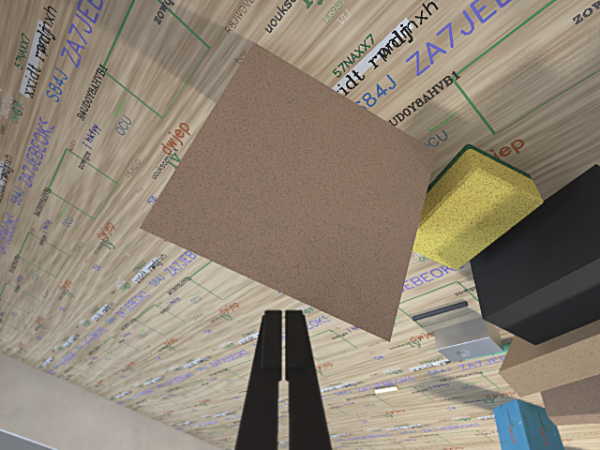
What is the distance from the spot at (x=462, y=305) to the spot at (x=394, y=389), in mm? 232 mm
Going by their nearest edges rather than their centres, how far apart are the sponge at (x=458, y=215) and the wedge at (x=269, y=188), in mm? 14 mm
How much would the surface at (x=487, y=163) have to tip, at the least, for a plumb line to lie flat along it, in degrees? 0 degrees
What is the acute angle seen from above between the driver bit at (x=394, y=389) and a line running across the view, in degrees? 43 degrees
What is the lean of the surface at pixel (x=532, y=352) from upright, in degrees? 35 degrees
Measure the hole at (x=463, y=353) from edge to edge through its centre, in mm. 15 mm
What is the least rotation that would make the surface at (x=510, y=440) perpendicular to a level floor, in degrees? 0 degrees
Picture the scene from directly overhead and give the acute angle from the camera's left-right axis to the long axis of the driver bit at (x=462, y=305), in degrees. 44 degrees
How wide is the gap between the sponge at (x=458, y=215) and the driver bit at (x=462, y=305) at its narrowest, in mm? 88 mm
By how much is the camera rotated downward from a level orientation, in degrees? 46 degrees
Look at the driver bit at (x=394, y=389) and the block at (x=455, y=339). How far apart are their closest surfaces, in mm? 145 mm
